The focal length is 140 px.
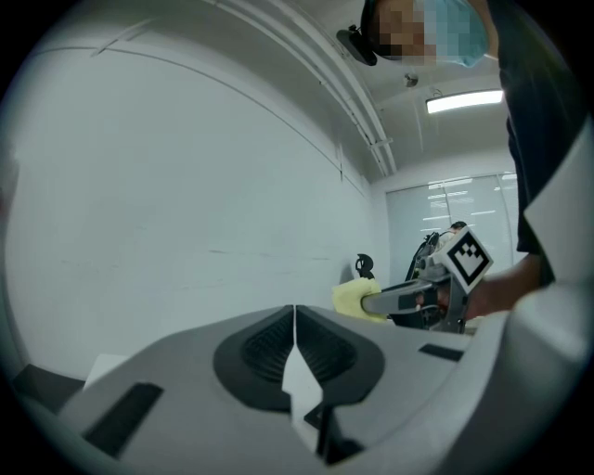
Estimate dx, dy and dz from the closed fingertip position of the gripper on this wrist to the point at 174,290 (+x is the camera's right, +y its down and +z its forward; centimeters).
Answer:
(-52.2, 16.8, 34.3)

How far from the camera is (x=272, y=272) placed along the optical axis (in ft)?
2.710

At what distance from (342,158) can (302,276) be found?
5.471 ft

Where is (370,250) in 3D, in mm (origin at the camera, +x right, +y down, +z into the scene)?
(1275, 224, 2251)

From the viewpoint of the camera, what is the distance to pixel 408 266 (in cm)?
198.2

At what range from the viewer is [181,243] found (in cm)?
49.7

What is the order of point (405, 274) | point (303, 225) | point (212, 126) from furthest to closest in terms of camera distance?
point (405, 274), point (303, 225), point (212, 126)

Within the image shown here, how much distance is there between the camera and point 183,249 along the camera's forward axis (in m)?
0.501

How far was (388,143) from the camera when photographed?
157.1 cm

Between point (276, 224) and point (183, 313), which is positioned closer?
point (183, 313)

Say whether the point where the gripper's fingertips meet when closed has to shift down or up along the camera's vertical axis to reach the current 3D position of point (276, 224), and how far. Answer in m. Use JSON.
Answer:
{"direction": "up", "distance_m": 0.136}

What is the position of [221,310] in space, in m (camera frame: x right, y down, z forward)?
(-0.368, 0.353, 0.589)

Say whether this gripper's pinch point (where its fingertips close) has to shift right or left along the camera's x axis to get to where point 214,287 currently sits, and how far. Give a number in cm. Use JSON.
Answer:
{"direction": "left", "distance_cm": 39.4}

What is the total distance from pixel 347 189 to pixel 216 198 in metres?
1.600

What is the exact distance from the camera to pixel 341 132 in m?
1.912

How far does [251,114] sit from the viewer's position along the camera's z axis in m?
0.759

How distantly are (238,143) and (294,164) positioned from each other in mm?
472

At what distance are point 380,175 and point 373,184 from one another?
0.240 meters

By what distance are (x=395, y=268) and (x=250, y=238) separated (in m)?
2.456

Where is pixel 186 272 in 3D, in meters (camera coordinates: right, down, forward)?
(-0.476, 0.147, 0.500)

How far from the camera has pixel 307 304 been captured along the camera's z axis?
1.025 m

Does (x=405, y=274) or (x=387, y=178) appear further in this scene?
(x=387, y=178)

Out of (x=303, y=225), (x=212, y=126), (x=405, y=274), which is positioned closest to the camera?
(x=212, y=126)

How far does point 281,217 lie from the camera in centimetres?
90.8

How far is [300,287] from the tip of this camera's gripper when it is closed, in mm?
927

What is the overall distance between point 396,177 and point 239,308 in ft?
10.370

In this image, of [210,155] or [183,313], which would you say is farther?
[210,155]
